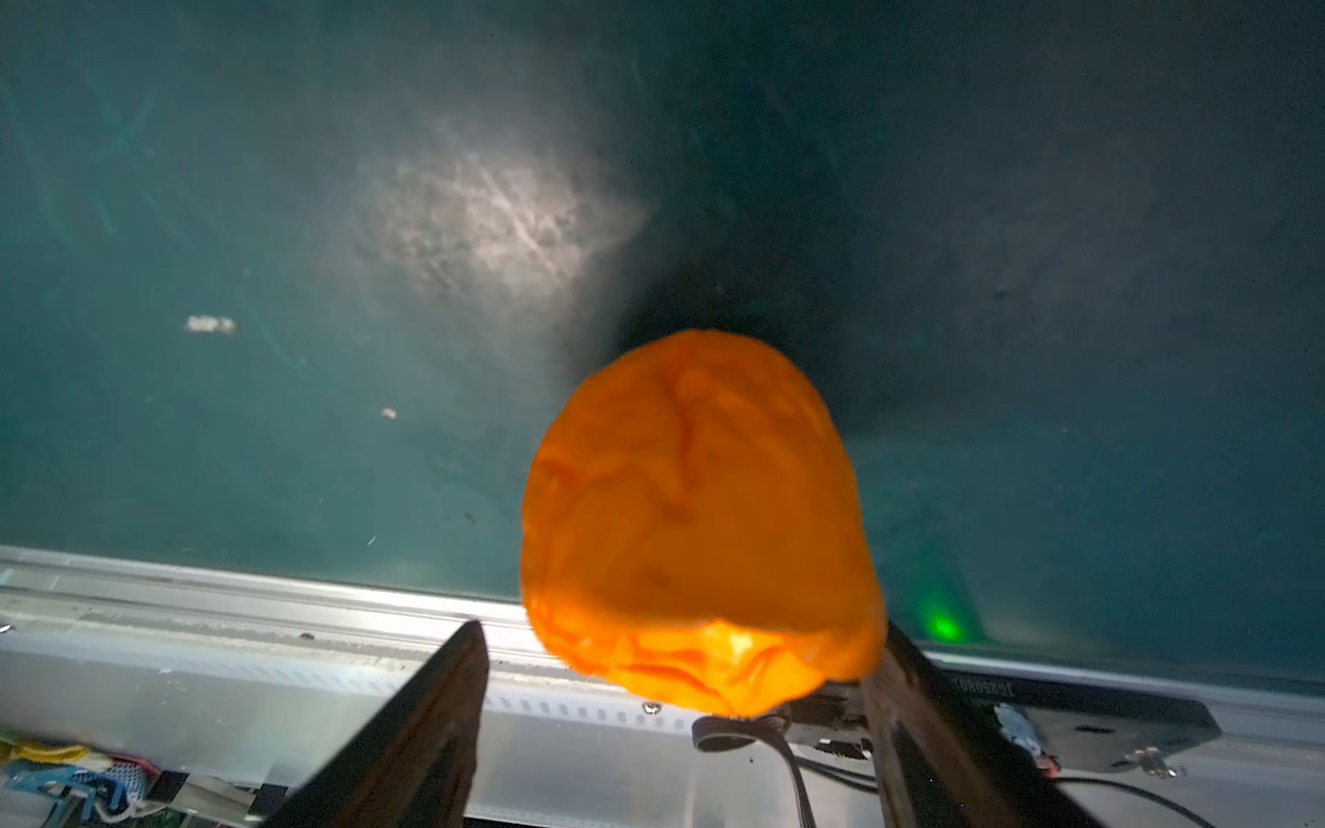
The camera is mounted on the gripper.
Am I right that the orange is wider than 0.13 m? Write 1 for yes and 0 for no.
0
What depth does the camera see the orange at? Report lengths in m.
0.064 m
